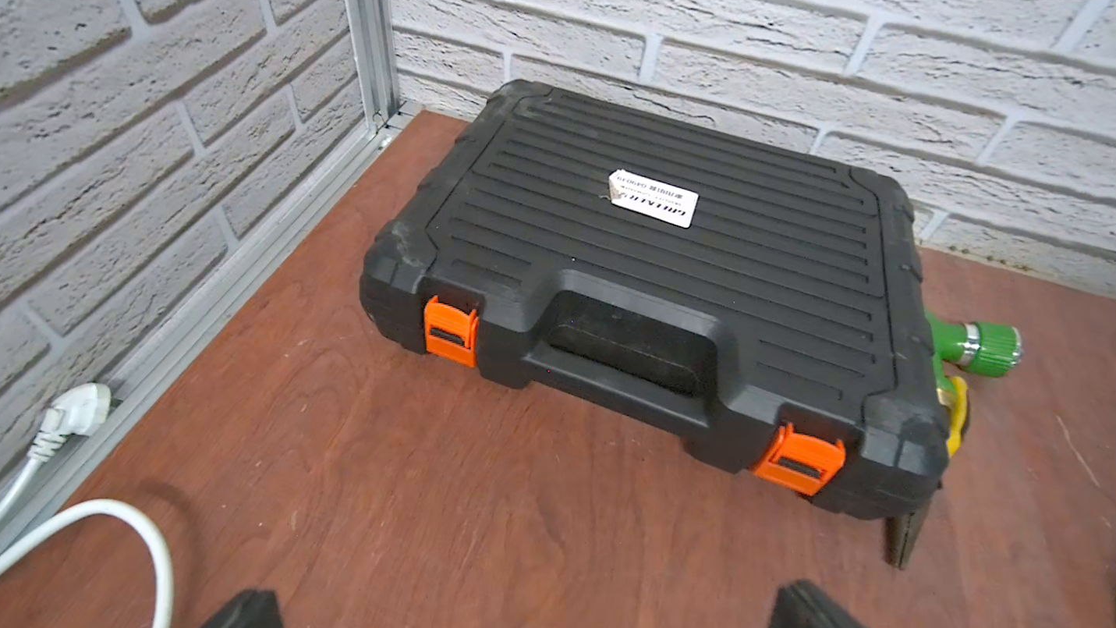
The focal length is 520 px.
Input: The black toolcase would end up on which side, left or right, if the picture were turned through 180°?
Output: left
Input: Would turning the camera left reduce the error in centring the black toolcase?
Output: no
